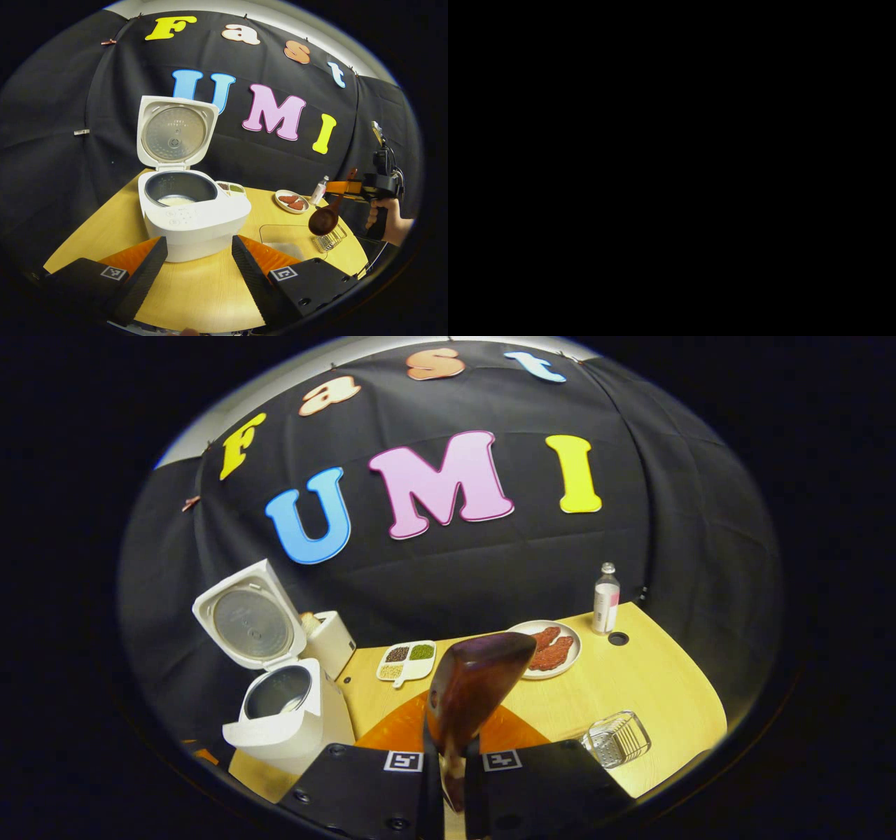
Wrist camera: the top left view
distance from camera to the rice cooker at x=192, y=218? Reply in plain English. 237mm from the camera.
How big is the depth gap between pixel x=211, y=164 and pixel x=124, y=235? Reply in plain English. Pixel x=211, y=164 is 513mm farther back.
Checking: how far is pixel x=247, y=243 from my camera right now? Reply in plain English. Roughly 125mm.
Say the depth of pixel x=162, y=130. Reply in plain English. Approximately 390mm.
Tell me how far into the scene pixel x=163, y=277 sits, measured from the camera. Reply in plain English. Roughly 231mm.
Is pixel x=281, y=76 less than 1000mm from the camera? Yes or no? Yes.
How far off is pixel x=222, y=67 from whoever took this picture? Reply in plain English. Estimated at 622mm.
